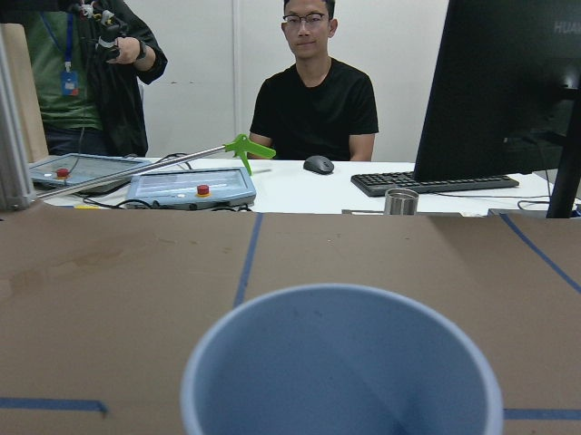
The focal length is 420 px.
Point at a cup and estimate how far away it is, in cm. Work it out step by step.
Location: (400, 199)
Edge pixels: (385, 201), (418, 201)
Size in pixels = 418 - 385 = 33 px
Actual size ~ 5.5 cm
Depth = focal length * actual size / size in pixels = 420 * 5.5 / 33 = 70.0 cm
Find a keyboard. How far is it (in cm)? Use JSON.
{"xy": [374, 185], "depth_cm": 109.6}
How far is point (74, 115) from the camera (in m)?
1.518
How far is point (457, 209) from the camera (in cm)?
100.1
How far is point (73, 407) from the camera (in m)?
0.324
